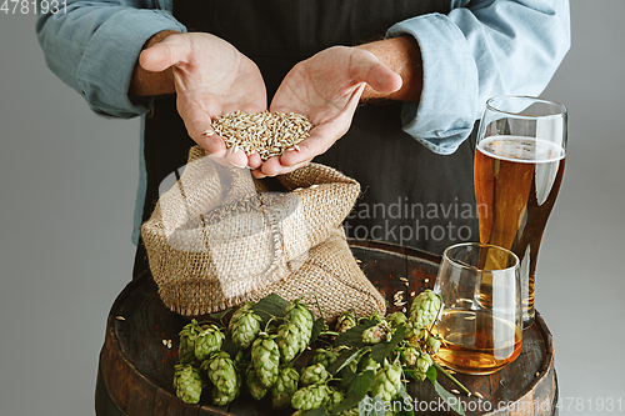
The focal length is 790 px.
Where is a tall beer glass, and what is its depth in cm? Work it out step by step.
Location: (518, 179)
Opposite edges: (523, 96), (523, 324)
Apparent span = 324 − 96 = 228 px
Real span ≈ 21.6 cm
Depth = focal length × real span ÷ apparent span = 790 × 21.6 ÷ 228 = 74.8 cm
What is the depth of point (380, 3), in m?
0.98
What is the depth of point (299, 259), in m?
0.76
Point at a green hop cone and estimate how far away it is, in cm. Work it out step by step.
Location: (265, 359)
Opposite edges: (264, 334), (268, 387)
Apparent span = √((268 − 264)² + (387 − 334)²) = 53 px
Real span ≈ 4.2 cm
Depth = focal length × real span ÷ apparent span = 790 × 4.2 ÷ 53 = 62.6 cm
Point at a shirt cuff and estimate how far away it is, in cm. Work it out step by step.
Location: (440, 84)
Opposite edges: (435, 14), (446, 154)
Apparent span = √((446 − 435)² + (154 − 14)²) = 140 px
Real span ≈ 16.3 cm
Depth = focal length × real span ÷ apparent span = 790 × 16.3 ÷ 140 = 92.0 cm
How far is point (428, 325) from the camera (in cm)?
68.0
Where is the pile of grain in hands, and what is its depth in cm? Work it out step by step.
Location: (263, 131)
Opposite edges: (213, 128), (309, 134)
Apparent span = √((309 − 213)² + (134 − 128)²) = 96 px
Real span ≈ 10.7 cm
Depth = focal length × real span ÷ apparent span = 790 × 10.7 ÷ 96 = 88.1 cm
